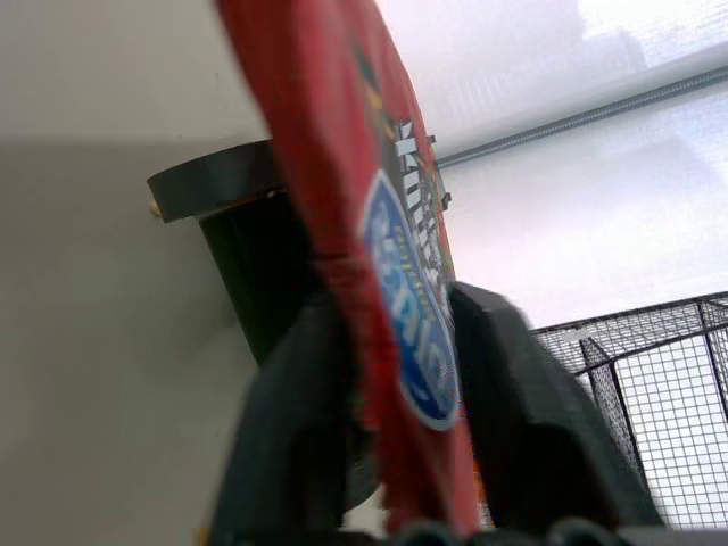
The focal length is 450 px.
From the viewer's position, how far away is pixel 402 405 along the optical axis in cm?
6.7

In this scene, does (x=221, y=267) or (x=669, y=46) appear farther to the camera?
(x=669, y=46)

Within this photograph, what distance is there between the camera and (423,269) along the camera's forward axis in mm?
80

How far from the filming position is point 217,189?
0.393 ft

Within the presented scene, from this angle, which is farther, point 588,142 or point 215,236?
point 588,142

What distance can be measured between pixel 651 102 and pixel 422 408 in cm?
92.3

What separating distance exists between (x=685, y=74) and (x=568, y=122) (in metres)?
0.198

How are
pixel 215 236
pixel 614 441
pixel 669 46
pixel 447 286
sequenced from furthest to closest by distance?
pixel 669 46 → pixel 215 236 → pixel 447 286 → pixel 614 441

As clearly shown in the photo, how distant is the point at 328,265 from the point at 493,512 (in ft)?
0.155

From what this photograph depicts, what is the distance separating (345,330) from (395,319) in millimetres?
11

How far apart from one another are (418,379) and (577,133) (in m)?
0.877

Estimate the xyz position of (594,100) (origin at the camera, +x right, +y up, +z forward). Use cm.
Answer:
(41.2, 31.1, 79.1)

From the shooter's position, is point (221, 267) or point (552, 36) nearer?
point (221, 267)

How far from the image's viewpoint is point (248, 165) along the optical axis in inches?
4.83

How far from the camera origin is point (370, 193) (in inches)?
2.76

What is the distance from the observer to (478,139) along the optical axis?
840 mm

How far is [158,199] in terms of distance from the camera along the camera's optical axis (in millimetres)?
125

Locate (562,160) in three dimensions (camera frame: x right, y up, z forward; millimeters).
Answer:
(369, 211, 826)

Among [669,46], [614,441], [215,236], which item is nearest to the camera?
[614,441]

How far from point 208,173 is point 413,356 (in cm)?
7.9

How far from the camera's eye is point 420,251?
8.2 centimetres

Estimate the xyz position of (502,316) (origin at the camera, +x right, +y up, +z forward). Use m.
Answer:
(0.024, -0.007, 0.078)

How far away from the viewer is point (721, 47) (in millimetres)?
736
